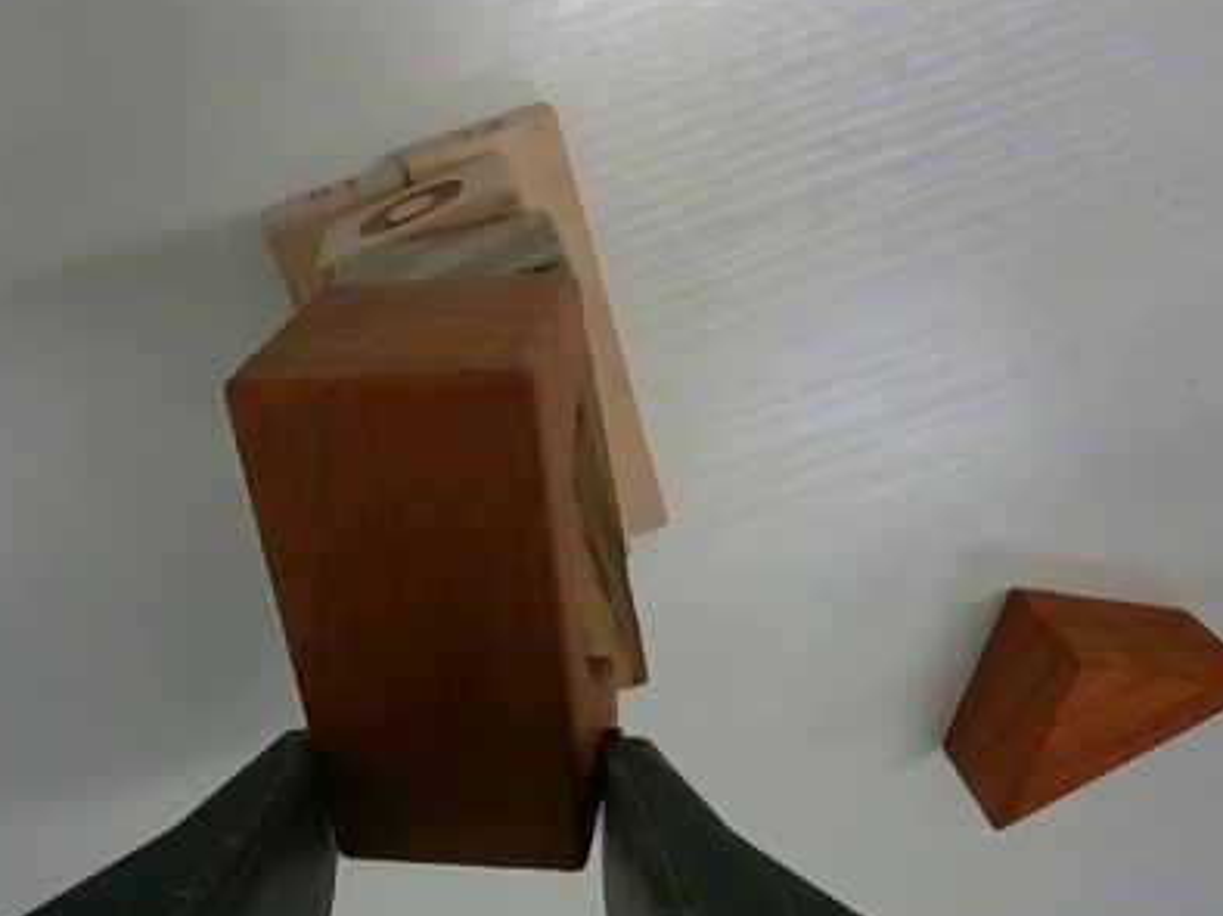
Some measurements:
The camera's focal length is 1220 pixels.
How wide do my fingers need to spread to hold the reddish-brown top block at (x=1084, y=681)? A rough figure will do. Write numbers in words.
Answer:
four centimetres
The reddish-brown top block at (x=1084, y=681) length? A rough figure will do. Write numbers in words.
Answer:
five centimetres
